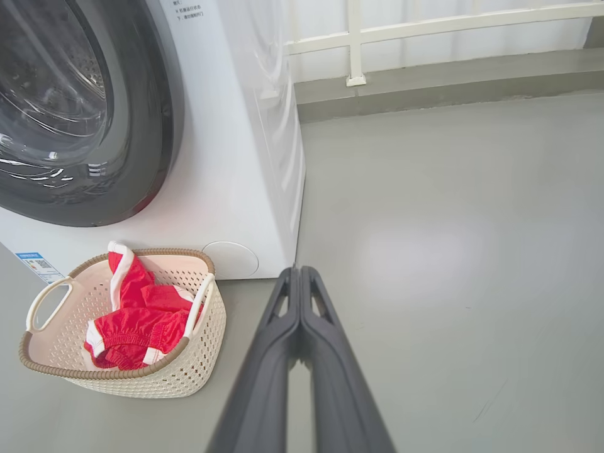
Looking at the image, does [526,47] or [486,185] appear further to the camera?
[526,47]

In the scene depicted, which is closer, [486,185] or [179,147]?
[179,147]

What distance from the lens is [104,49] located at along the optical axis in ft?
1.17

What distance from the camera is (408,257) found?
67.7 cm

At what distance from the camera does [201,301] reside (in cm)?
45.2

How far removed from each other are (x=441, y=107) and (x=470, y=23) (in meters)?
0.30

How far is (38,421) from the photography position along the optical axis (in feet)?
1.60

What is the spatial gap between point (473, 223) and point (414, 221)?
13.0cm

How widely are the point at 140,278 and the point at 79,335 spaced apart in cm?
16.8

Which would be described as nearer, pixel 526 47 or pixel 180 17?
pixel 180 17

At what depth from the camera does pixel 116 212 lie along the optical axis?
19.76 inches

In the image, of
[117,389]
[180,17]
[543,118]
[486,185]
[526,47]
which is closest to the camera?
[180,17]

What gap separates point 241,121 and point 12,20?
1.091 feet

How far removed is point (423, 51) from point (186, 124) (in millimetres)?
1285

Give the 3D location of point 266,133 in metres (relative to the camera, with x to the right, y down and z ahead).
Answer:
(-0.060, -0.152, 0.516)

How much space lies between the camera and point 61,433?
0.47 meters

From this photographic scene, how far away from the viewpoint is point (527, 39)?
1.29 meters

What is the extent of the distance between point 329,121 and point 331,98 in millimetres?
84

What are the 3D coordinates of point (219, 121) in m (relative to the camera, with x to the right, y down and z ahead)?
(-0.114, -0.143, 0.428)

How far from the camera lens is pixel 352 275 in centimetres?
65.9

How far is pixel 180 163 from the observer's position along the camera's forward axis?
0.47m

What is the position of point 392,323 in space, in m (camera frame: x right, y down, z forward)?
(0.164, 0.178, 0.553)

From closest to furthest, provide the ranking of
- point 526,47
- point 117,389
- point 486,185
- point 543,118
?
point 117,389, point 486,185, point 543,118, point 526,47
